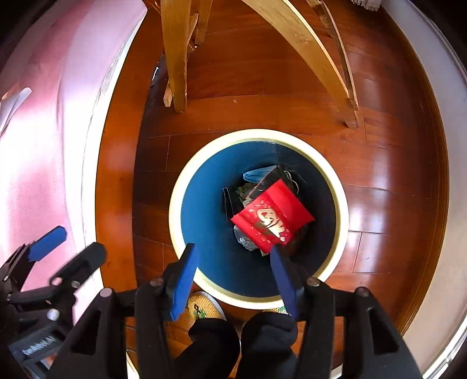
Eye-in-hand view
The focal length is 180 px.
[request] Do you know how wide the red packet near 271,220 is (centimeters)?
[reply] 10.4 centimeters.
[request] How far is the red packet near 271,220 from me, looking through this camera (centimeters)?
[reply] 29.3 centimeters.
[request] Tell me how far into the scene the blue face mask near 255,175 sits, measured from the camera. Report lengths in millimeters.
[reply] 386 millimeters.
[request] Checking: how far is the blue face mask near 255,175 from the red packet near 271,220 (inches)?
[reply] 5.1 inches.
